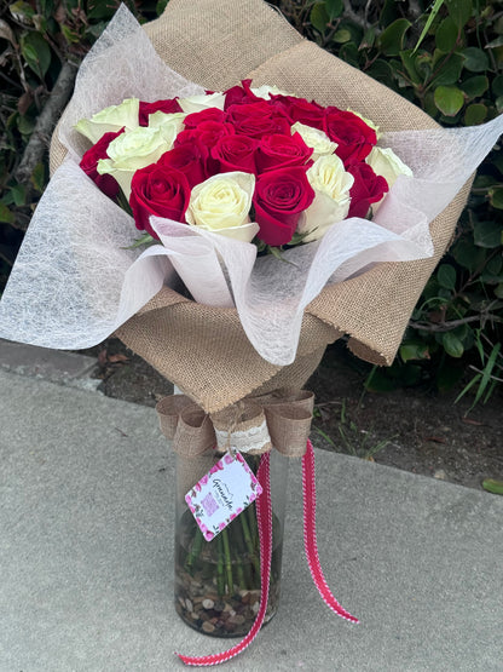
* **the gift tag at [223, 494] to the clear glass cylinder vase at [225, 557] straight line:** 0.11 m
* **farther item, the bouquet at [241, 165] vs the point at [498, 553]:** The point at [498, 553]
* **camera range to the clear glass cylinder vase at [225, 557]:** 1.42 m
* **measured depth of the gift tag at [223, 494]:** 1.36 m
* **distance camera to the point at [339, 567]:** 1.61 m
